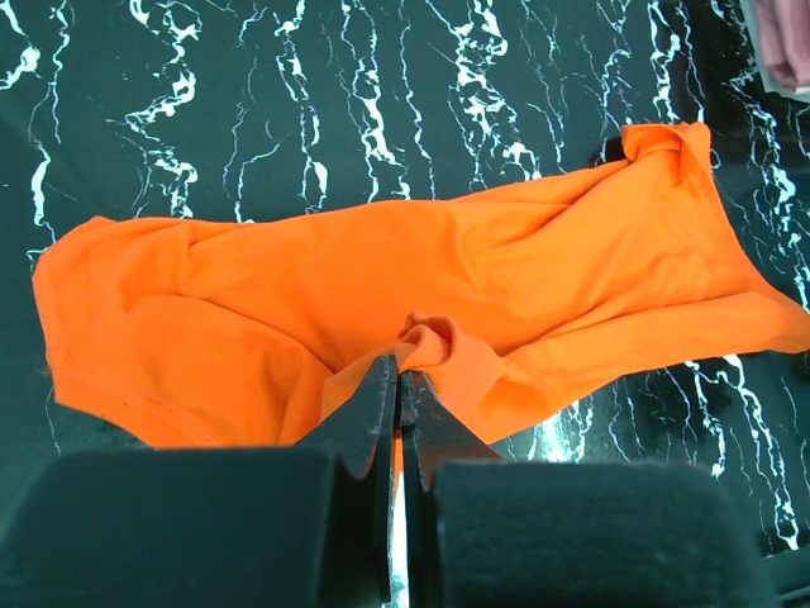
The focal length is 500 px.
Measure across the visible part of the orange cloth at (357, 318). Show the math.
True size ≈ 58.2 cm
Edge pixels: (52, 371), (743, 253)
Size in pixels = sqrt((743 - 52)^2 + (371 - 253)^2) = 701 px
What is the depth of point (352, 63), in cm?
42.7
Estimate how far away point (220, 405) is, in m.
0.33
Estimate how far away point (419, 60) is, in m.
0.45
